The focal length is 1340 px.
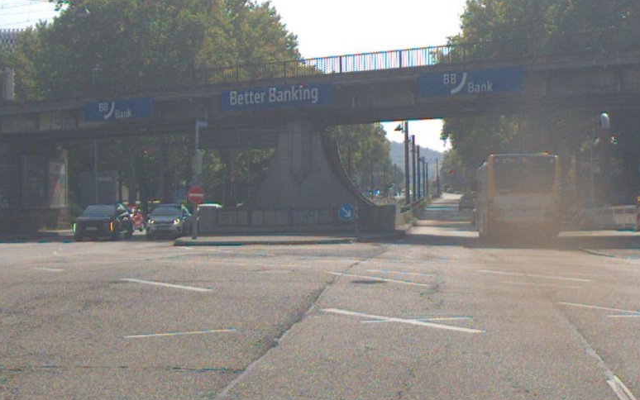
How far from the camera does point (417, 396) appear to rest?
10185 millimetres

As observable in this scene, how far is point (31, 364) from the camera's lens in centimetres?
1201

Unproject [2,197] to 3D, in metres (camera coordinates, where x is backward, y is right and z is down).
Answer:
(-73.27, -17.14, -0.11)

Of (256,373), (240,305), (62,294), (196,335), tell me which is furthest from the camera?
(62,294)

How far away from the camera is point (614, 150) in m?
77.4

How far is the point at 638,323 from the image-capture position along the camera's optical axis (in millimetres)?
15019

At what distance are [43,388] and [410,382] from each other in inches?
114

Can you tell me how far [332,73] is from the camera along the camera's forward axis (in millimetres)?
58755

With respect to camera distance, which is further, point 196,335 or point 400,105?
point 400,105

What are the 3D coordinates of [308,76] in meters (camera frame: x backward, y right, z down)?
(-59.56, -0.47, -5.25)

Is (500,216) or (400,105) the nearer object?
(500,216)

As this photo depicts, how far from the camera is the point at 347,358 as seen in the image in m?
12.3

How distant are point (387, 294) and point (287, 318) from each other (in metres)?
2.98

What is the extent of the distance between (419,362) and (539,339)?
2123 millimetres

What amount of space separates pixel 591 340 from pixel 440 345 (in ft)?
5.55

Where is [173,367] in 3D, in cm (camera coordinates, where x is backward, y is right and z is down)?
(-1173, -128, 139)

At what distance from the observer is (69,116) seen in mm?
69725

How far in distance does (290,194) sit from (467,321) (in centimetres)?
4480

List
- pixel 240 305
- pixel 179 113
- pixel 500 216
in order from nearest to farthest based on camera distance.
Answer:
pixel 240 305 < pixel 500 216 < pixel 179 113

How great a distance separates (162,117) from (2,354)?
177 feet

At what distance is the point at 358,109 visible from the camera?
191ft

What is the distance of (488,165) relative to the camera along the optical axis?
152 feet

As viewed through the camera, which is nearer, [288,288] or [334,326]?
[334,326]
